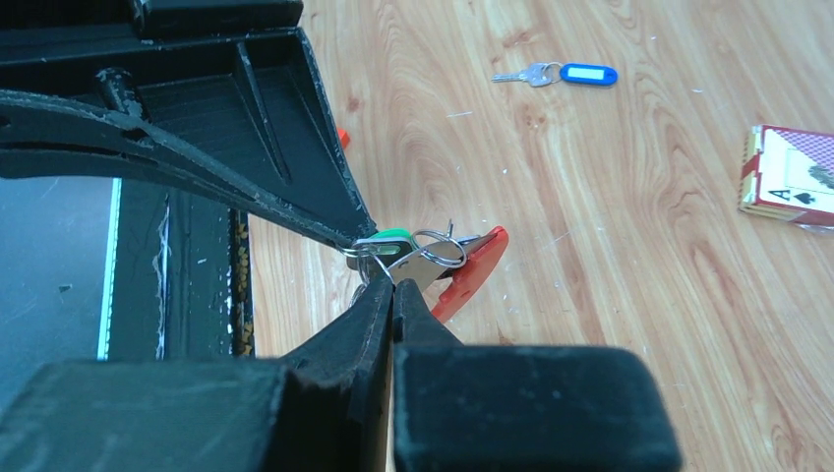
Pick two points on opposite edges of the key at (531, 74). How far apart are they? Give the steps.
Real size ≈ 5.2 cm
Opposite edges: (495, 74), (553, 74)
Size in pixels = 553 - 495 = 58 px
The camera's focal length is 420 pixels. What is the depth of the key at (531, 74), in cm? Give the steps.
Distance = focal length * real size / size in pixels = 420 * 5.2 / 58 = 37.7 cm
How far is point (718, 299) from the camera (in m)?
0.302
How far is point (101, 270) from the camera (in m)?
0.400
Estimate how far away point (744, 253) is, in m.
0.308
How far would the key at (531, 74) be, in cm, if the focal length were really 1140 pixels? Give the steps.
Distance = focal length * real size / size in pixels = 1140 * 5.2 / 58 = 102.2 cm
